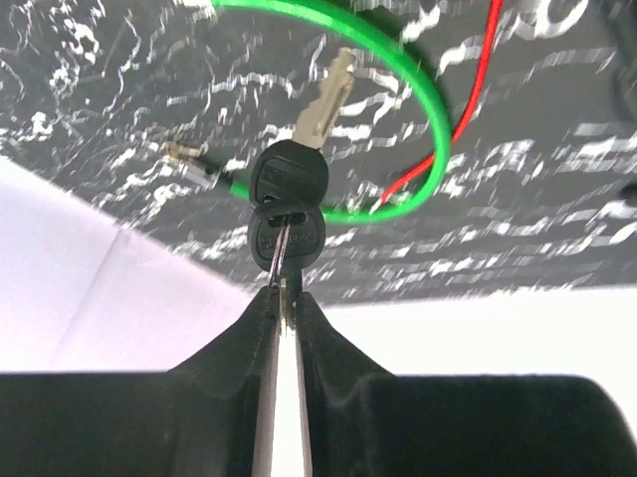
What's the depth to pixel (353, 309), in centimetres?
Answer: 81.7
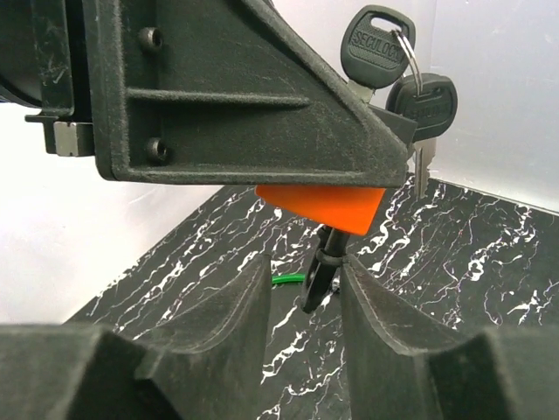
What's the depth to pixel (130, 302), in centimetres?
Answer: 70.9
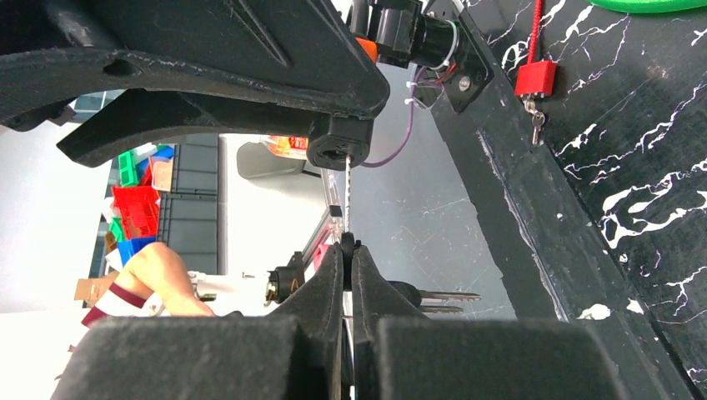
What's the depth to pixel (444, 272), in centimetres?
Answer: 49.7
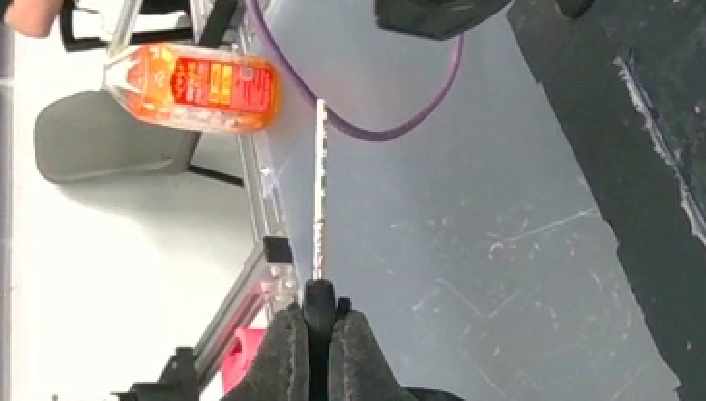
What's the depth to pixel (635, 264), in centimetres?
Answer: 44.5
